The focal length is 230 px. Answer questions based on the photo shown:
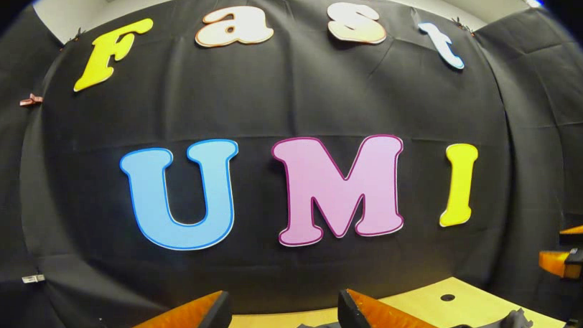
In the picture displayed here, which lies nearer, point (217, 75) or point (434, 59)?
point (217, 75)

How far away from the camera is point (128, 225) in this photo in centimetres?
50.9

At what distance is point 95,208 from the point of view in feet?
1.616

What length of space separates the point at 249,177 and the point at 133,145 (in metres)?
0.343

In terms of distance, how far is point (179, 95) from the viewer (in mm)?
548

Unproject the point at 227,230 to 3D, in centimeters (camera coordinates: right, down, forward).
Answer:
(-16.3, 18.7, 54.2)

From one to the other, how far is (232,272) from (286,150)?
0.410 metres

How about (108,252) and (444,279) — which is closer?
(108,252)

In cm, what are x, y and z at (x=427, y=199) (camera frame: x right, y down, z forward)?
(41.4, 10.8, 60.3)

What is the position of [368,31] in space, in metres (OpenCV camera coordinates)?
(0.259, -0.517, 0.628)

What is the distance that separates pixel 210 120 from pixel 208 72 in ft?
0.543

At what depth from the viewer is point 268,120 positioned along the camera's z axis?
56.9 cm

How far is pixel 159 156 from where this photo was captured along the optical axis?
527mm

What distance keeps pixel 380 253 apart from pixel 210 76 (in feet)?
2.465

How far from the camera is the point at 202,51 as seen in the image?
0.569 m

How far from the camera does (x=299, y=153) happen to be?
0.567m

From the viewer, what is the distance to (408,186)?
59.6 centimetres

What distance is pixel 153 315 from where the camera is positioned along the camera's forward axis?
0.536 metres

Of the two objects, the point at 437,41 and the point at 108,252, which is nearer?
the point at 108,252

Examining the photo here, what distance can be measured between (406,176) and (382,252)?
0.261m

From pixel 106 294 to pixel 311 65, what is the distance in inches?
42.18
